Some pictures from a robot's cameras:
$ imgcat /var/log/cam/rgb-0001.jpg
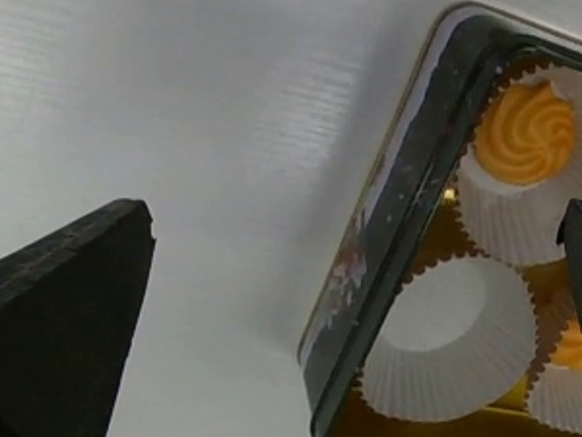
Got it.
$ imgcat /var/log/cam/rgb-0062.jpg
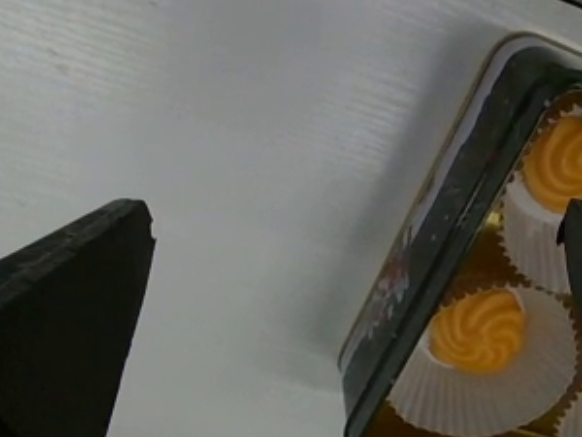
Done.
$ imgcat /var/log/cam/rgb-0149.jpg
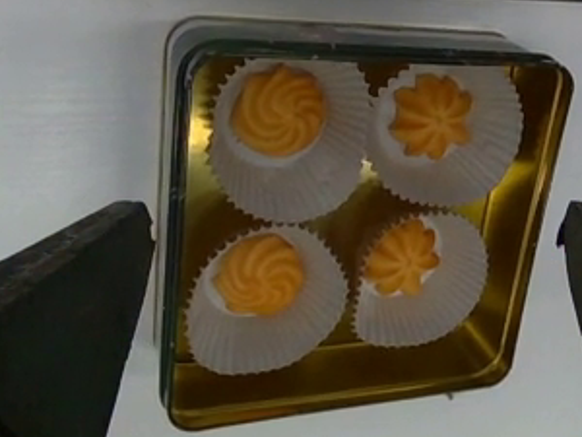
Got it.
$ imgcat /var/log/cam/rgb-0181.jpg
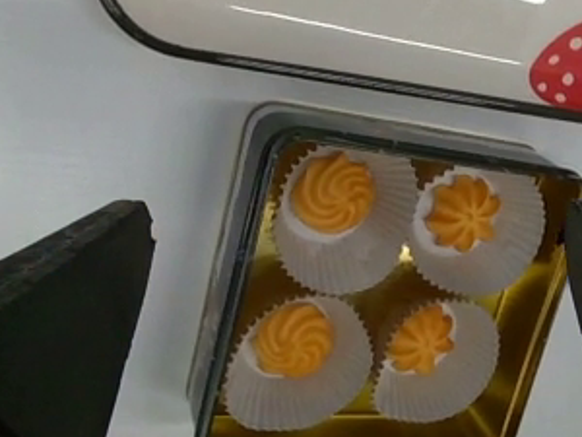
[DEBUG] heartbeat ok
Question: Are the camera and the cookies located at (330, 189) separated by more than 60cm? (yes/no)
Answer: no

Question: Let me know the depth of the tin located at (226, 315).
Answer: The tin located at (226, 315) sits about 34.7cm away.

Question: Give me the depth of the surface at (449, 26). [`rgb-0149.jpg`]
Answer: 35.1cm.

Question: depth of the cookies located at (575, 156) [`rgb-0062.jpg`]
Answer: Estimated at 27.4cm.

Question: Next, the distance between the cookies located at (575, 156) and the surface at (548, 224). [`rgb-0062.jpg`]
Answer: roughly 3.1cm

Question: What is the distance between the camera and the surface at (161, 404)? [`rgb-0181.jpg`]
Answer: 41.3cm or so.

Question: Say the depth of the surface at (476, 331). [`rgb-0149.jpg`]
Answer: 39.3cm.

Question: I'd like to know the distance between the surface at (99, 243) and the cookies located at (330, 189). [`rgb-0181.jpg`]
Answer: Close to 24.8cm.

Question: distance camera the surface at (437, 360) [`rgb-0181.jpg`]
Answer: Approximately 43.2cm.

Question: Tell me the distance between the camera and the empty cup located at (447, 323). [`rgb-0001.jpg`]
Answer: The depth is 32.3cm.

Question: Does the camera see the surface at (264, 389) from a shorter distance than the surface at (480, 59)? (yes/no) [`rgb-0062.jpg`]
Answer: no

